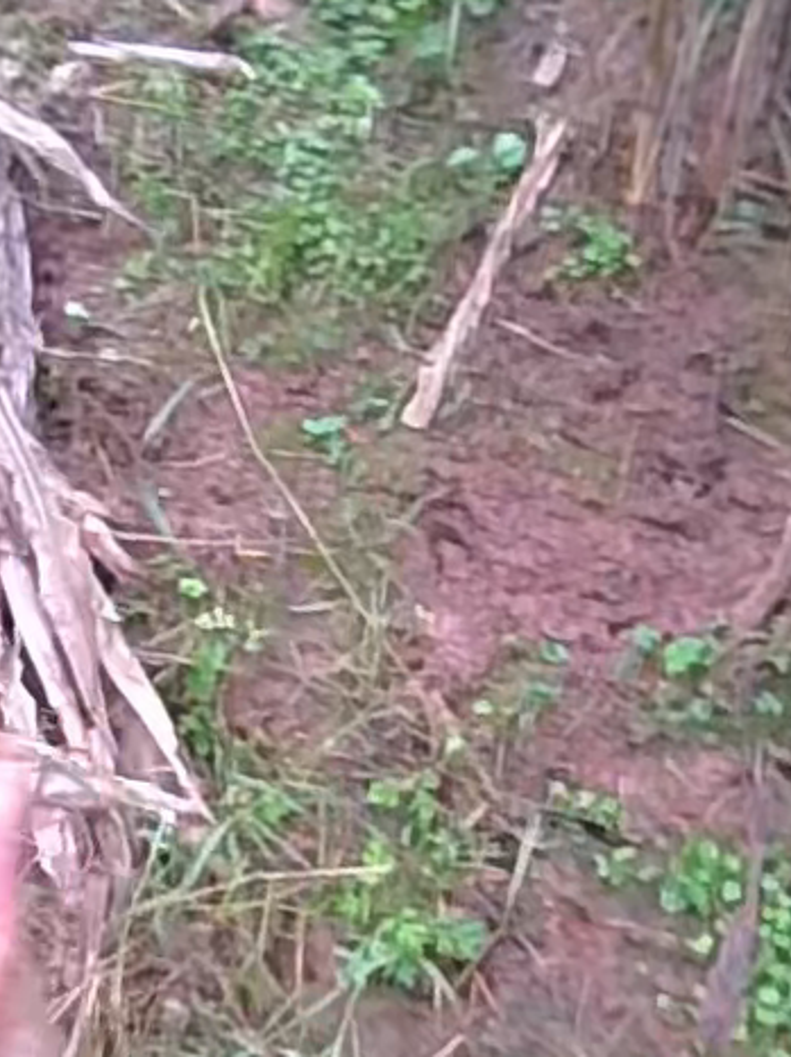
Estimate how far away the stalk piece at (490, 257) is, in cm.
140.2
